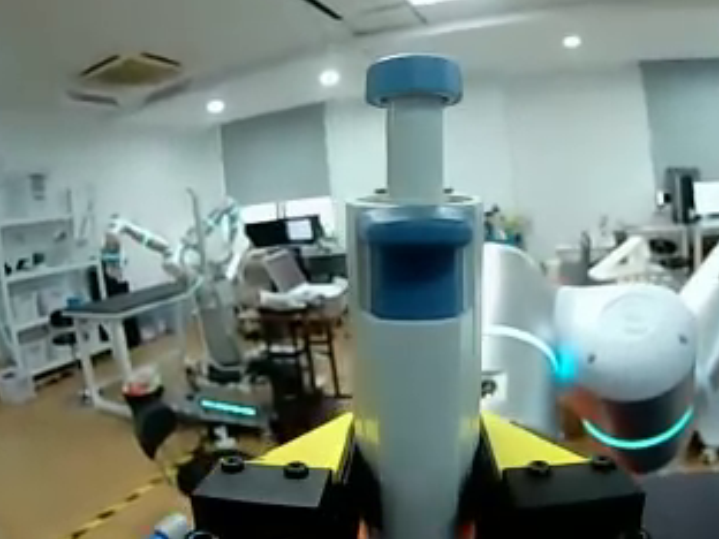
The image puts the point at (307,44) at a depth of 3.8 m.
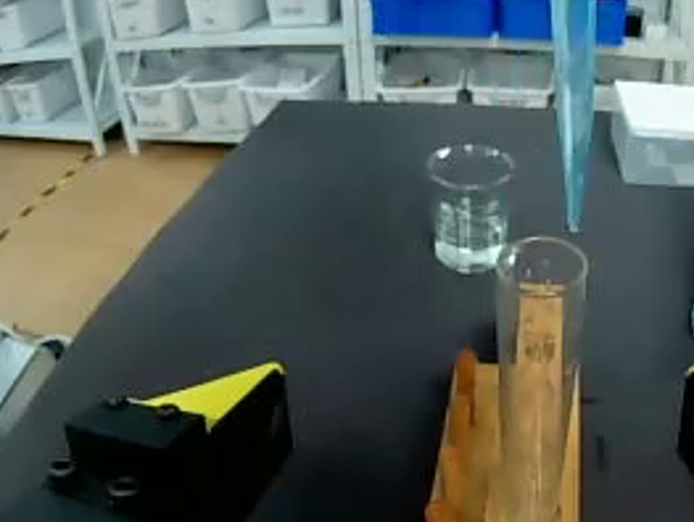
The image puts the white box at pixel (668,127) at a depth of 0.5 m.
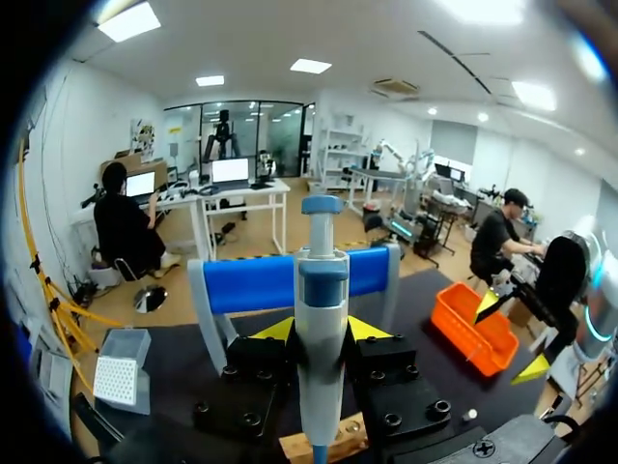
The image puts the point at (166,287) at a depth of 1.5 m.
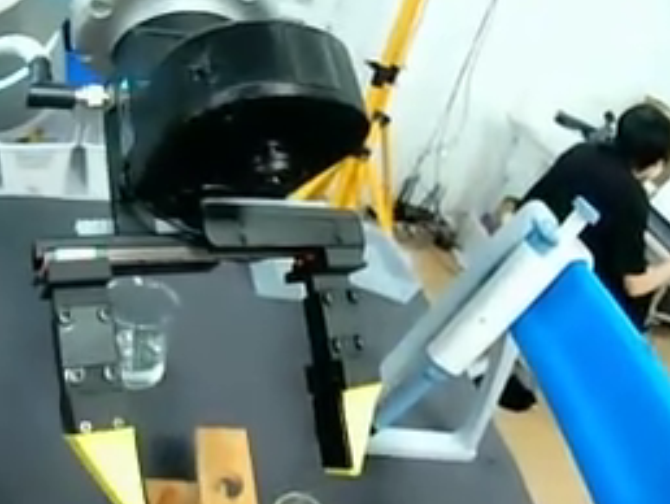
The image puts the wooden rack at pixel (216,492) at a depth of 0.3 m.
